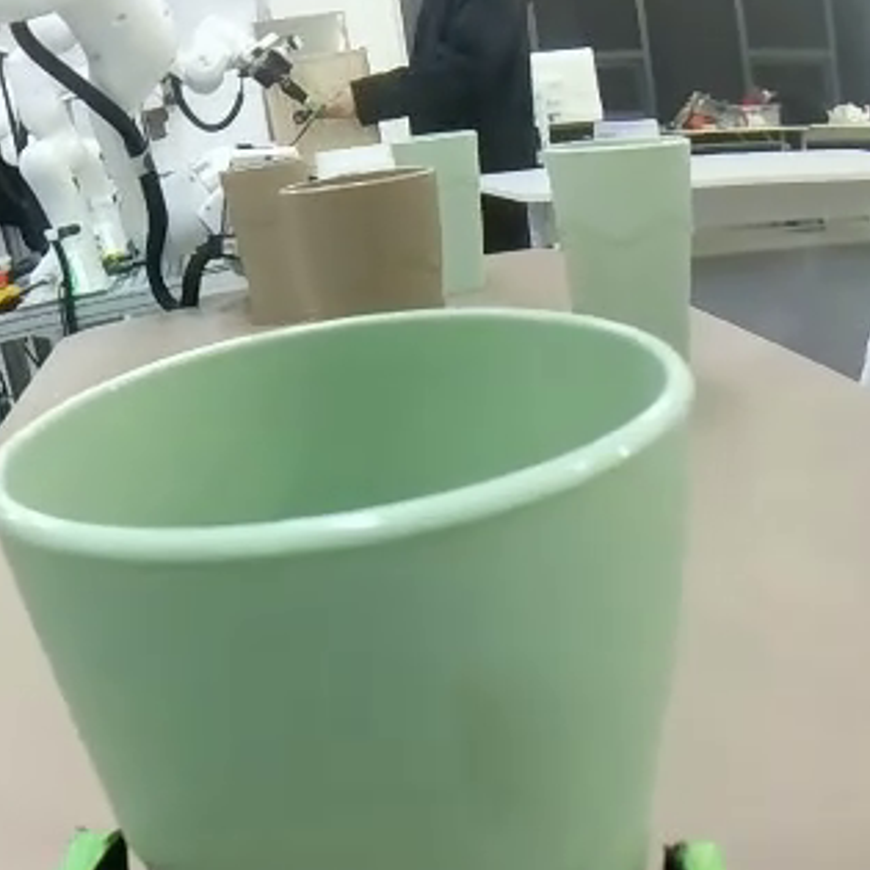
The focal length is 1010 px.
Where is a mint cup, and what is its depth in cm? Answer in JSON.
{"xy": [349, 573], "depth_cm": 7.6}
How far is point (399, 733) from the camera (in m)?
0.083
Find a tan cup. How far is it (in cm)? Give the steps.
Pixel: (363, 230)
Edges: (290, 252), (441, 236)
Span in pixels = √((441 − 290)² + (252 − 236)²) = 152 px
True span ≈ 8.0 cm
Distance from the camera = focal length × true span ÷ span in pixels = 1010 × 8.0 ÷ 152 = 53.2 cm
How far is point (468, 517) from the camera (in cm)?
7.5
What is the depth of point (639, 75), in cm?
475.2
